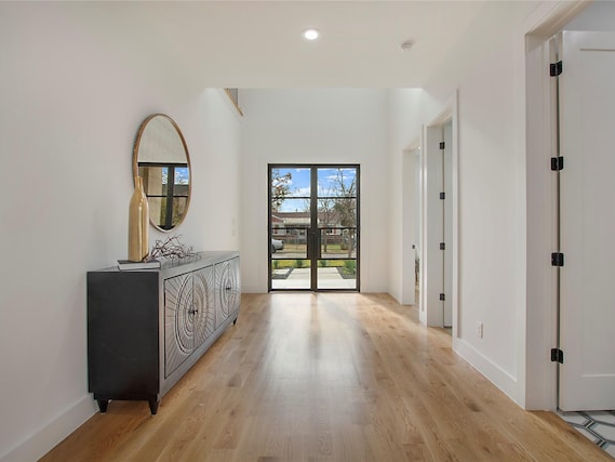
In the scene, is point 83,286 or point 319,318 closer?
point 83,286

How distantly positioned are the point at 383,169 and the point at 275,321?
10.8 ft

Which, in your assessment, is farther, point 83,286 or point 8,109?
point 83,286

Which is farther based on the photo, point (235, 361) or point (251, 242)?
point (251, 242)

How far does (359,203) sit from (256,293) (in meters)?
2.39

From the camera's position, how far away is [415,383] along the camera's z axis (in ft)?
7.49

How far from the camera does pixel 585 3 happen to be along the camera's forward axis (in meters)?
1.61

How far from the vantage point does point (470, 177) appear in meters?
2.64

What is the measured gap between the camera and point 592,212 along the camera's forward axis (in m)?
1.85

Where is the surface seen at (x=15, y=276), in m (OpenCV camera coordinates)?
(-1.30, 0.20, 1.50)

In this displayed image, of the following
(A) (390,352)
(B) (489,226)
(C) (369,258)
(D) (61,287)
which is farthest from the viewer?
(C) (369,258)

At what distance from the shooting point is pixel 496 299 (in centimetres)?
226

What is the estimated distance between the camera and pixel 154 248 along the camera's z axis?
2484 mm

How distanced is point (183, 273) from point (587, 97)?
2741 millimetres

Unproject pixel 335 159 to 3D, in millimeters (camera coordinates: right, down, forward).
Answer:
(501, -1252, 5729)

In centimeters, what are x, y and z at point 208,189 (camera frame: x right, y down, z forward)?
(-121, -50, 404)

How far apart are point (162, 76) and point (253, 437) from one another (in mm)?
2890

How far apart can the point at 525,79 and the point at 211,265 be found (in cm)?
265

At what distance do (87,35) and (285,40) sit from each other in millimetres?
1510

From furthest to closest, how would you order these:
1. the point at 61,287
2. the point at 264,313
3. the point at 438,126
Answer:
the point at 264,313 > the point at 438,126 > the point at 61,287

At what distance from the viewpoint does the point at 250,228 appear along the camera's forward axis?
5754mm

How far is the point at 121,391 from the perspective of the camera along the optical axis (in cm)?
194

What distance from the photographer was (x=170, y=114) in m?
3.08
